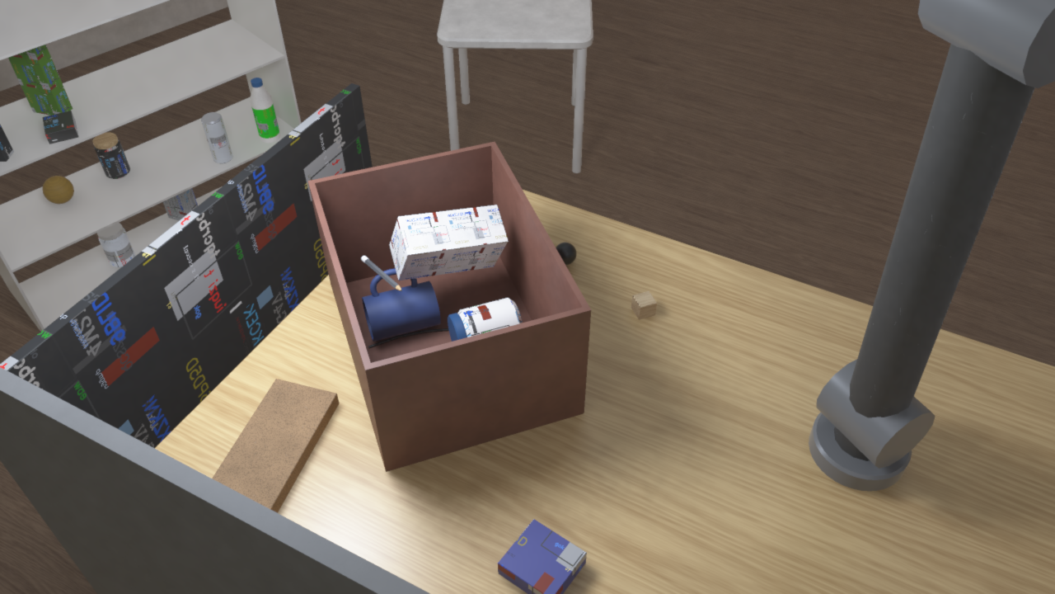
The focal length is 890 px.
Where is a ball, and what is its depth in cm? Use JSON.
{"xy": [567, 252], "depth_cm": 152.1}
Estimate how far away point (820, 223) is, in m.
2.635
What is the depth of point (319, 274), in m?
1.846
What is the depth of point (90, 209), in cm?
229.3
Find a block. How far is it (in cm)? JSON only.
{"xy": [644, 305], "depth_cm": 143.8}
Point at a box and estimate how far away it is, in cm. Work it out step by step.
Position in the image: (447, 242)
Edges: (391, 249), (505, 233)
Apparent size = sqrt((505 - 391)^2 + (249 - 233)^2) = 115 px
Physical size: about 17.5 cm
Distance from the camera = focal length * physical size / apparent size = 890 * 17.5 / 115 = 135.4 cm
